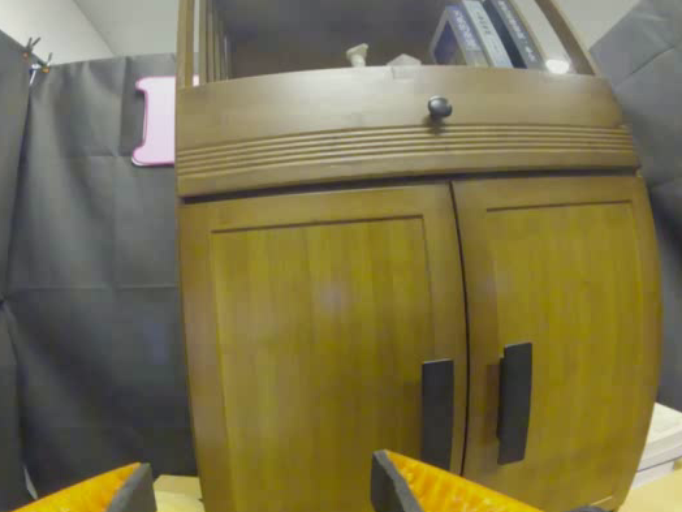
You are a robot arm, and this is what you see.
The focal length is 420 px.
The point at (x=475, y=390) or the point at (x=37, y=248): which one is farther away from the camera? The point at (x=37, y=248)
How far off is the point at (x=202, y=438) from whoever took this picture? (Unit: mm) Around 288 millimeters
Guess how far the point at (x=228, y=399) is from the lens. (Unit: mm) Around 294 millimeters
Based on this photo, what's the distance between the point at (x=401, y=86) and the shoe cabinet seen at (x=413, y=327)? (Unit: mm) Around 223 millimeters
How far do you reckon the point at (x=310, y=85) is from the point at (x=37, y=248)? (Unit: mm) Around 819 millimeters
How far does the camera sit from the shoe cabinet seen at (x=413, y=327)? (Unit: mm) Around 314 millimeters
how far apart the point at (x=228, y=399) and the point at (x=202, y=438)
(Unit: mm) Around 45 millimeters
How far does the camera sit from the point at (x=286, y=378)? (Unit: mm) Around 301 millimeters
